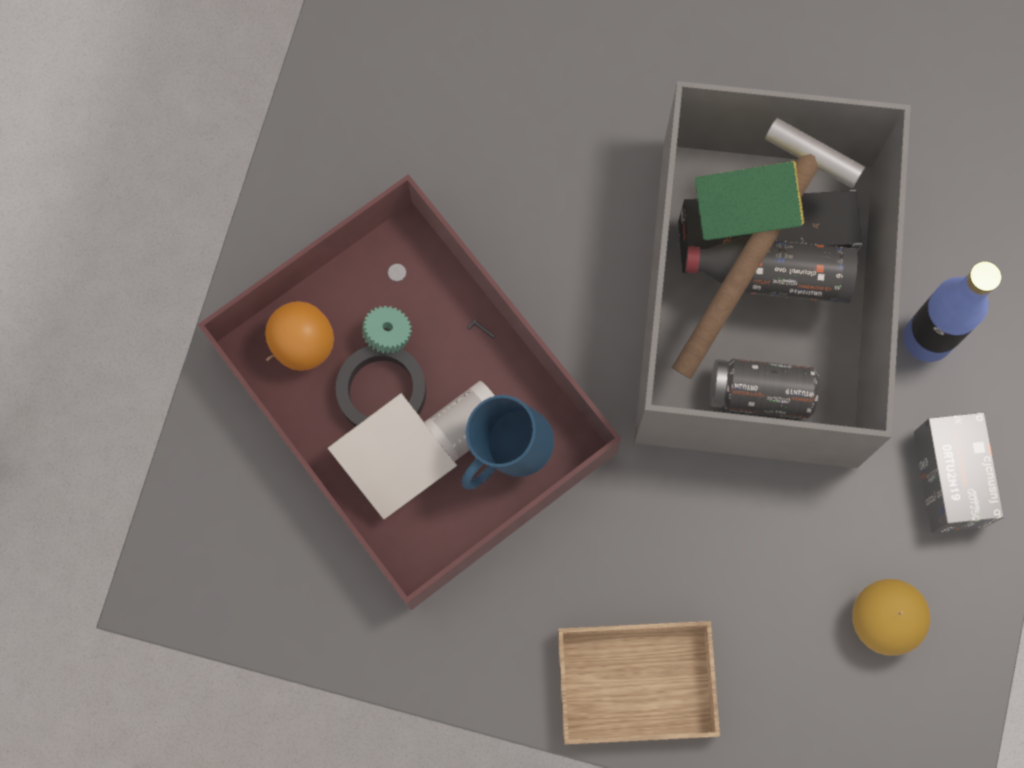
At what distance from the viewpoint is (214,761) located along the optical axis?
257.5 cm

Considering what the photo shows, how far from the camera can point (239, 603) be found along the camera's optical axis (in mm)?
1728

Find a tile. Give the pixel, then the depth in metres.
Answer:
(392, 456), 1.707 metres

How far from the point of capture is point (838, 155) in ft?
5.447

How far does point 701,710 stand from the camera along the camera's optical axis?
1691 mm

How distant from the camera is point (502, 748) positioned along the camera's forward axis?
257.6cm

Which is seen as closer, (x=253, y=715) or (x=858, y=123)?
(x=858, y=123)

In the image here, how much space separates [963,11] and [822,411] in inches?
21.78

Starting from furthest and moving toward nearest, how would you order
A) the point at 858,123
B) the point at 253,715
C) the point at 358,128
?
the point at 253,715 > the point at 358,128 > the point at 858,123

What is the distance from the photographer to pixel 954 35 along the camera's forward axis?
6.212ft

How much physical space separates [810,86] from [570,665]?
768mm

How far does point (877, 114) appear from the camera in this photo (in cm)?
170.6

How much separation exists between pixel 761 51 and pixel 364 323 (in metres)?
0.606

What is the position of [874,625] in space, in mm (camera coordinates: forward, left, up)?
(1647, -393, -262)

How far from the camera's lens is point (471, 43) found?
6.223 ft

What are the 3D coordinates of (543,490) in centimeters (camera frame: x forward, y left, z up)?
(175.4, -3.6, -12.3)

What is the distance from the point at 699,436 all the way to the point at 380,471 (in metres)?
0.360

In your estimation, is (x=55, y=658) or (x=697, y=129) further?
(x=55, y=658)
